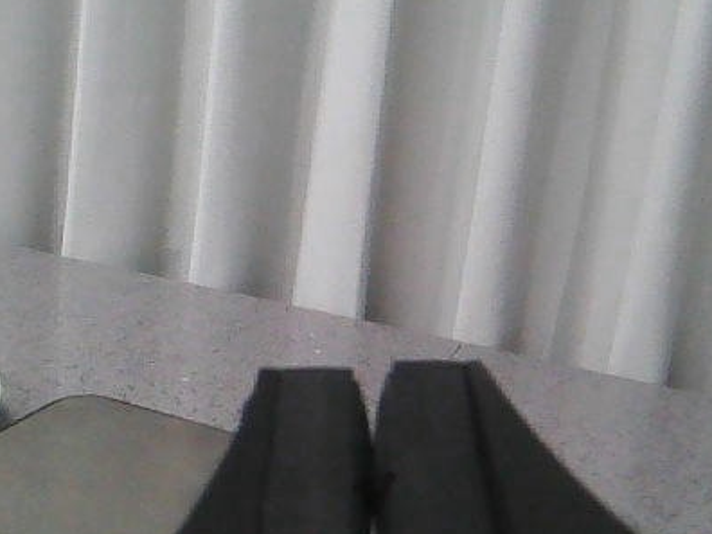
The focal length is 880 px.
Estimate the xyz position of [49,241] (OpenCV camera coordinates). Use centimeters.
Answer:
(-31.9, -2.7, 92.4)

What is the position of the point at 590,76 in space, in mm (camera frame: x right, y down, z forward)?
(188, -153, 703)

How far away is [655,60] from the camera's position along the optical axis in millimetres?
681

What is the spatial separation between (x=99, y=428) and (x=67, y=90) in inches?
20.85

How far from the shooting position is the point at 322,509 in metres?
0.082

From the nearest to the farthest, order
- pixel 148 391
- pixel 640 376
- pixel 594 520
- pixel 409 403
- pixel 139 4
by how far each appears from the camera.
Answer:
pixel 594 520
pixel 409 403
pixel 148 391
pixel 640 376
pixel 139 4

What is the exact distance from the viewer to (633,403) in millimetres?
680

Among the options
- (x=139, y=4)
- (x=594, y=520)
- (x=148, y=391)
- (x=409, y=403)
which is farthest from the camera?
(x=139, y=4)

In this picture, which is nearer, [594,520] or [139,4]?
[594,520]

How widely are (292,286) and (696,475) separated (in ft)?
1.289

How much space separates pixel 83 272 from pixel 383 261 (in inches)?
11.03

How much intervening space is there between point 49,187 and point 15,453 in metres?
0.544

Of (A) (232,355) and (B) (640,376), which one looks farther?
(B) (640,376)

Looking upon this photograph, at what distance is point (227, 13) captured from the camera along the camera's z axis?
0.762 meters

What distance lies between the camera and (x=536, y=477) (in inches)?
3.33

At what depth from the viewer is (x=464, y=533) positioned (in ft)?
0.267

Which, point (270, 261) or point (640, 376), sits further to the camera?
point (270, 261)

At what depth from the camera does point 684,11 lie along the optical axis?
2.152 feet

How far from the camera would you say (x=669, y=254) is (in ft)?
2.302

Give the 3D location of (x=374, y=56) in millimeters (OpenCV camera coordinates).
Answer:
(16, -176, 731)

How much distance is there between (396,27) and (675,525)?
43.5cm

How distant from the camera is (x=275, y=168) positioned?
822 mm

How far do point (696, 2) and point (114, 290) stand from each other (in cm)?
53.2
